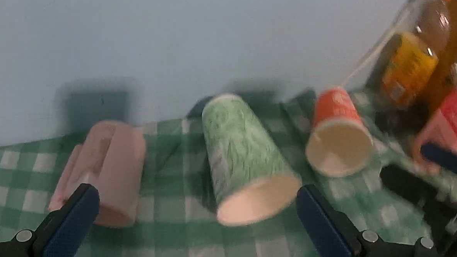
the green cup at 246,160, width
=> Side to side, the width of the green cup at 246,160 is about 7.1 cm.
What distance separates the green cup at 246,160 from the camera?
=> From the viewpoint of this photo, the green cup at 246,160 is 20.4 cm away.
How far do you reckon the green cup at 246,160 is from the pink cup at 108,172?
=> The distance of the green cup at 246,160 from the pink cup at 108,172 is about 12.3 cm.
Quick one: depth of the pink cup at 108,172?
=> The pink cup at 108,172 appears at a camera distance of 19.7 cm.
